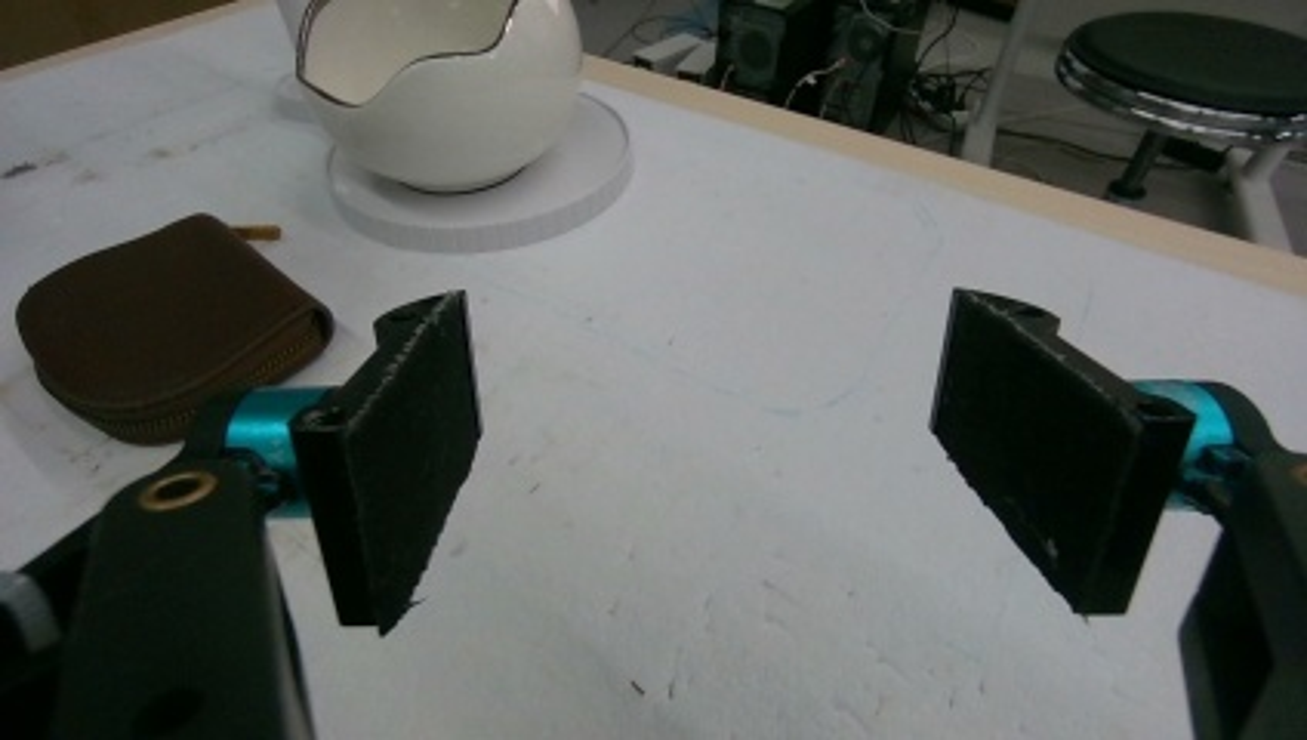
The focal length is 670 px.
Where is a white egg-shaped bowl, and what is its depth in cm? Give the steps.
Location: (442, 78)
Endpoints: (309, 95), (574, 95)
Span in pixels = 574 - 309 = 265 px
Actual span: about 11.7 cm
Distance from the camera = focal length * actual span / span in pixels = 670 * 11.7 / 265 = 29.6 cm
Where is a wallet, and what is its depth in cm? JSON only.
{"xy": [171, 322], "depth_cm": 25.3}
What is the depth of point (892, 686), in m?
0.188
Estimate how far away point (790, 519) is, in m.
0.225
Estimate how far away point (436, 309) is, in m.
0.102
